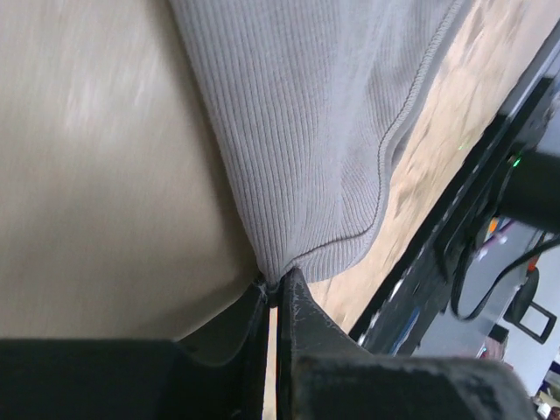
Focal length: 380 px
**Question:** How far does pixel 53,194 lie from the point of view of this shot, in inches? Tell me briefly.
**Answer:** The camera is separated from pixel 53,194 by 3.4 inches.

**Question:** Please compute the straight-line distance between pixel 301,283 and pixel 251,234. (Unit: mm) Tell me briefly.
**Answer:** Taking depth into account, pixel 301,283 and pixel 251,234 are 23 millimeters apart.

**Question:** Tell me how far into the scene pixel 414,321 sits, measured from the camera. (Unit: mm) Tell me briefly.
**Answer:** Pixel 414,321 is at a depth of 298 millimeters.

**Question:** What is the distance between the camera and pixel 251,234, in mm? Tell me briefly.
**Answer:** The distance between the lens and pixel 251,234 is 126 millimeters.

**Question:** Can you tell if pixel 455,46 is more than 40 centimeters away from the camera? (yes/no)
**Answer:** No.

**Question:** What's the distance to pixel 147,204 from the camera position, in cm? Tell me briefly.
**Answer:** From the viewpoint of this photo, pixel 147,204 is 10.4 centimeters away.

